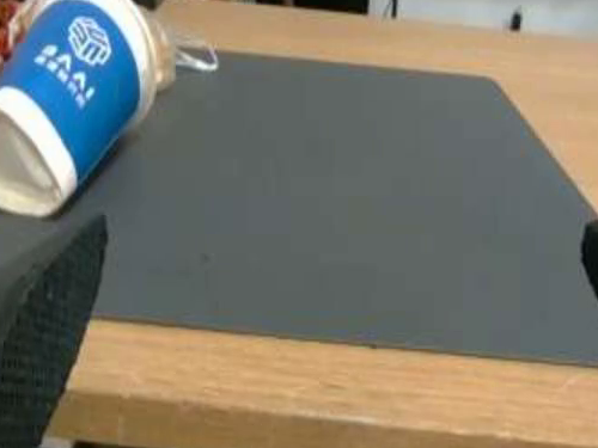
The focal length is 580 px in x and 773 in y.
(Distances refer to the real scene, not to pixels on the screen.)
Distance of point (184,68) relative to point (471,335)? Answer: 0.372 metres
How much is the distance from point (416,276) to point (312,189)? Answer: 0.100 metres
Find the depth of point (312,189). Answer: 0.390 metres
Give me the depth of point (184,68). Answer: 0.558 metres
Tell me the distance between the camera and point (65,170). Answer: 0.313 metres
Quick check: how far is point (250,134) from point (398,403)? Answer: 0.252 metres
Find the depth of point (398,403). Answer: 0.243 metres
